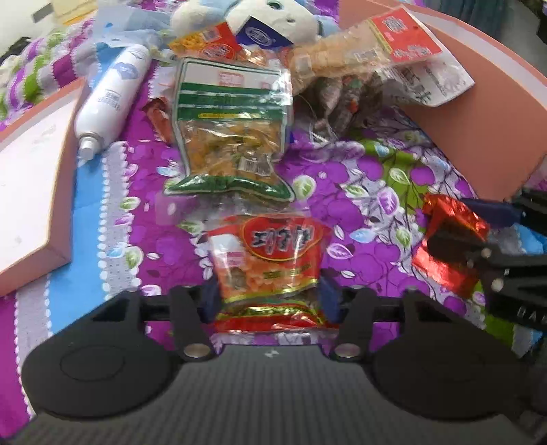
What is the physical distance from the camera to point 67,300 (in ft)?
0.45

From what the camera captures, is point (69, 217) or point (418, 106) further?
point (418, 106)

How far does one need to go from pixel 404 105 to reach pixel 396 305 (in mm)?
256

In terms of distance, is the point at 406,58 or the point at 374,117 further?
the point at 374,117

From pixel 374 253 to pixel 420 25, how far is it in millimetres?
227

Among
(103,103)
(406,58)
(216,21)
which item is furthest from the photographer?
(216,21)

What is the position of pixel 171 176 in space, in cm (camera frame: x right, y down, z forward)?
(-8.7, -3.3, 20.6)

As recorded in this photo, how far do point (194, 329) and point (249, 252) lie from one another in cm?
7.3

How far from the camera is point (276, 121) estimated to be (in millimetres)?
198

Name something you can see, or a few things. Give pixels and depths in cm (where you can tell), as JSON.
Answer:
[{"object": "orange-red snack packet", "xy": [270, 253], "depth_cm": 14.2}, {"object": "shallow pink lid", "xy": [30, 205]}, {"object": "white bottle", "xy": [109, 99], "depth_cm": 21.6}, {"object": "green-and-white snack bag", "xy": [232, 137], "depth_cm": 19.1}]

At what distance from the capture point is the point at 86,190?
0.671 feet

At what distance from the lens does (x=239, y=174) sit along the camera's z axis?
0.18 metres

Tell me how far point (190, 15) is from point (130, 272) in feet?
1.11

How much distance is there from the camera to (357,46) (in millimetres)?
199

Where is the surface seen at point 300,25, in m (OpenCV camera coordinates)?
(0.035, -0.237, 0.257)

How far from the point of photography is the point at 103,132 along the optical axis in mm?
210

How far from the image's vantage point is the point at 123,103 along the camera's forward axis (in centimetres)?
23.6

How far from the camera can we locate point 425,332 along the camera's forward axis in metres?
0.06
